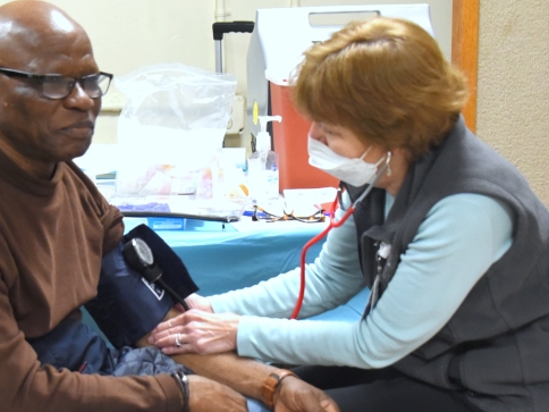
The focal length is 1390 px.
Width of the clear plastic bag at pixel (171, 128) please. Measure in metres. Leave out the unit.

0.27

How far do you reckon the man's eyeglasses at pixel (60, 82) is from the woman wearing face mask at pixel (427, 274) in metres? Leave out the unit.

0.57

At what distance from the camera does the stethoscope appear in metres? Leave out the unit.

2.20

